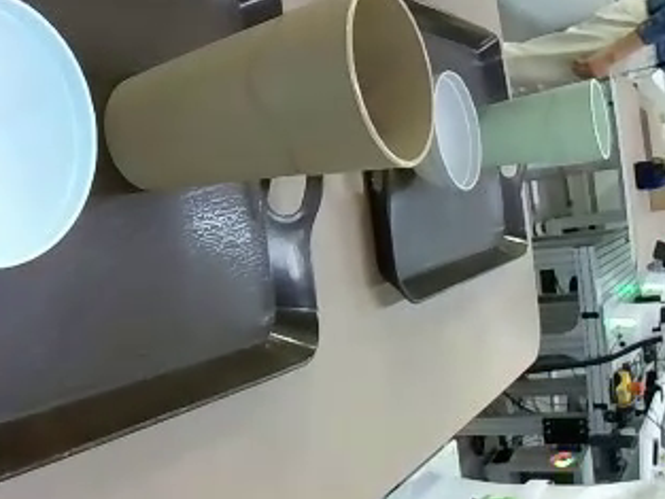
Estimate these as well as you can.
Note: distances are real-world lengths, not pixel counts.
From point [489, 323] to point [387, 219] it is 12.3 inches.
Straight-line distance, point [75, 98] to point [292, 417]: 11.8 inches.
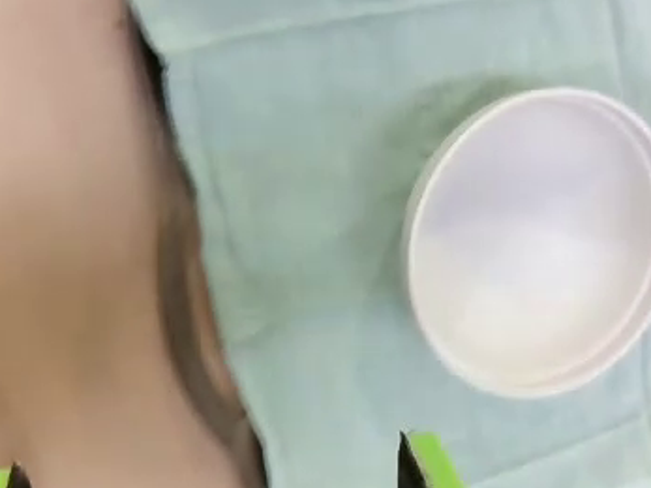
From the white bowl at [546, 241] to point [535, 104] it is 2.3 inches.
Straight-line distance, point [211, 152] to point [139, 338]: 3.4 inches.
